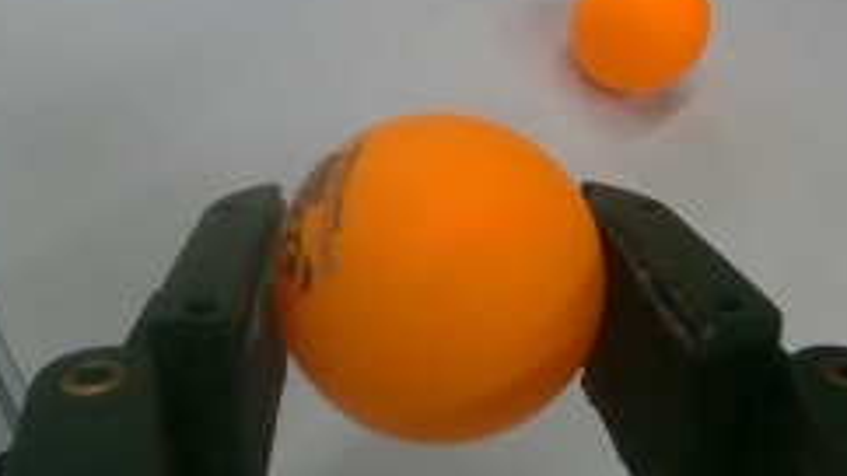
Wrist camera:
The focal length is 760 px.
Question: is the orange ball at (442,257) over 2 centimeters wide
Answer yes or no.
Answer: Yes.

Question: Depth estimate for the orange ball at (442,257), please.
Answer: I'd estimate 3.0 inches.

